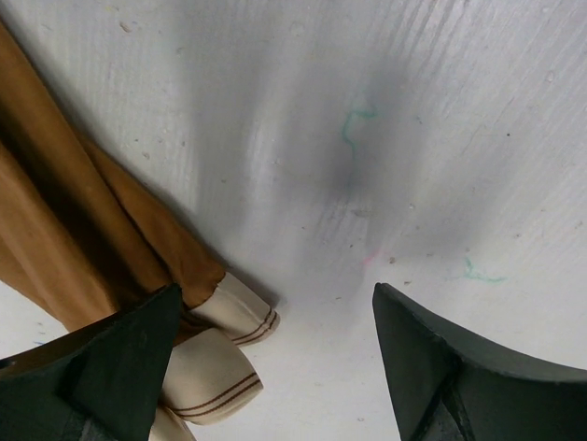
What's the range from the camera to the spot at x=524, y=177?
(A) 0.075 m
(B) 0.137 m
B
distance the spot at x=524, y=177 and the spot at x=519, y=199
0.009 m
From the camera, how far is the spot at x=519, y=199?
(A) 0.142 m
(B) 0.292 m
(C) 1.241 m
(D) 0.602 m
A
